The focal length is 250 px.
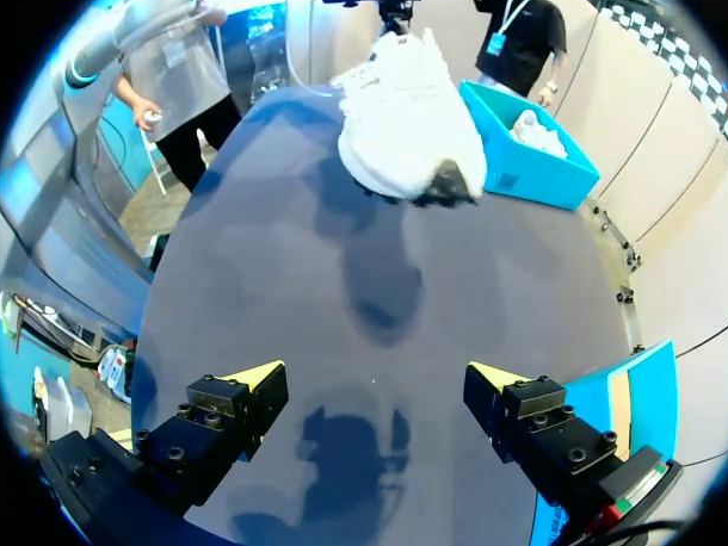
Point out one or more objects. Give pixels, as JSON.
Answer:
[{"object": "shoe", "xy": [403, 124]}]

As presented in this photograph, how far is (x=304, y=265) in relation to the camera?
370mm

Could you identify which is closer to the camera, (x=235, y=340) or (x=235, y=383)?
(x=235, y=383)

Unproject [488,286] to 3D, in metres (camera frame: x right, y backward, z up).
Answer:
(0.198, -0.366, -0.022)

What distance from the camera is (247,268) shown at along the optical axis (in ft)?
1.189

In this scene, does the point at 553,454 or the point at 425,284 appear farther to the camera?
the point at 425,284

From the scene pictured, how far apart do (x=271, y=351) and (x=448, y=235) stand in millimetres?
331

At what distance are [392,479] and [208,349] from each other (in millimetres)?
301

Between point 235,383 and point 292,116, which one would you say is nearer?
point 235,383

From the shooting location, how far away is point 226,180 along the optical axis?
0.462 metres

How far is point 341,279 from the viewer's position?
361 mm

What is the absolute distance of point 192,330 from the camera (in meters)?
0.308

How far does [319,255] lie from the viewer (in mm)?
379

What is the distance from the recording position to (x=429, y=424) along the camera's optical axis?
26.8cm

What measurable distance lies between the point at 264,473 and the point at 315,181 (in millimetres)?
490

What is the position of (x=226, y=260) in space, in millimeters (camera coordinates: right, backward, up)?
(-226, -368, 21)

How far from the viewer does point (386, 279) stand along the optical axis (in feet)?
1.196

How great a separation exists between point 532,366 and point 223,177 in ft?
2.273
